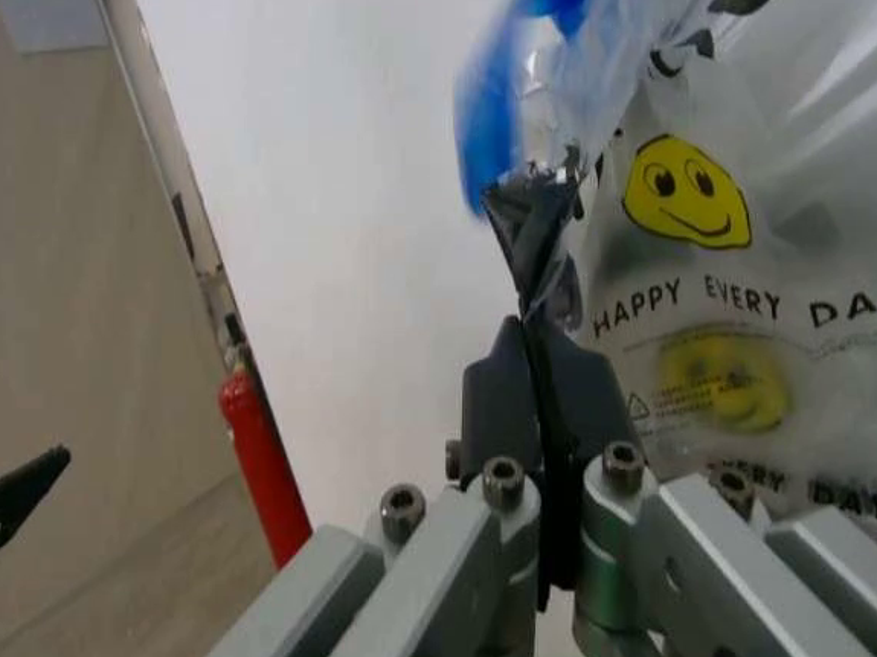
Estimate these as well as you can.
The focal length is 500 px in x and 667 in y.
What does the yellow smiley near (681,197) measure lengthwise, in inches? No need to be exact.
It comes to about 3in.

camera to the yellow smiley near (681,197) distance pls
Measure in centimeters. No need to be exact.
The camera is 36cm from the yellow smiley near (681,197).

